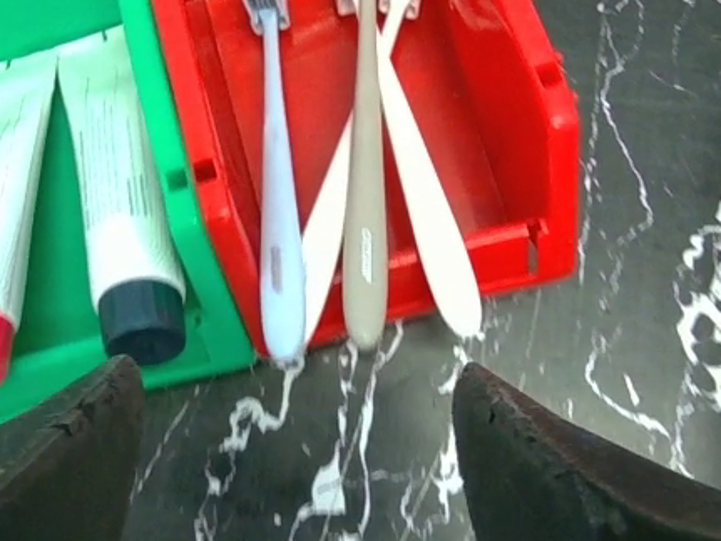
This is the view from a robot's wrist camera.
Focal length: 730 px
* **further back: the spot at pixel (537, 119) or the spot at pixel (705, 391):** the spot at pixel (705, 391)
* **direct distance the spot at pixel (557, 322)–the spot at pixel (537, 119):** 9.1 centimetres
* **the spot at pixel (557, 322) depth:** 29.3 centimetres
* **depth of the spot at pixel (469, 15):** 27.2 centimetres
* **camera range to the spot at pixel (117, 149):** 26.4 centimetres
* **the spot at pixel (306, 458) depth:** 28.4 centimetres
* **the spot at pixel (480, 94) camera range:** 28.9 centimetres
